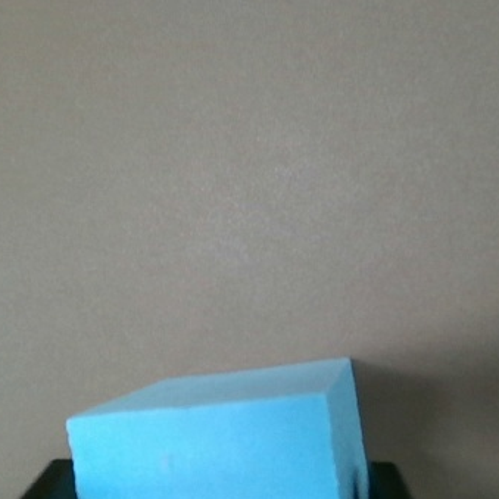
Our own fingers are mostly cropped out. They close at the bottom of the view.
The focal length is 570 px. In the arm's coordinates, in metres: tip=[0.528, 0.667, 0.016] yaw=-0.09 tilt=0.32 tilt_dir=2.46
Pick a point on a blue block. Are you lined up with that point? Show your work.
Blue block: pixel (218, 476)
Where the gripper would land: (228, 480)
Gap right in the image ≈ 0.012 m
Gap up in the image ≈ 0.014 m
Image right, in the arm's axes = (cos(yaw), sin(yaw)) = (cos(-0.09), sin(-0.09)) = (0.996, -0.090)
Image up, in the arm's axes = (-sin(yaw), cos(yaw)) = (0.090, 0.996)
Move = gap right × image right + gap up × image up = 0.012 × (0.996, -0.090) + 0.014 × (0.090, 0.996) = (0.013, 0.013) m
Goal = tip + move = (0.528, 0.667) + (0.013, 0.013) = (0.541, 0.680) m
Distance to move = √(0.013² + 0.013²) = 0.018 m
Lined up (within 0.02 m)? 0.018 < 0.02, so yes
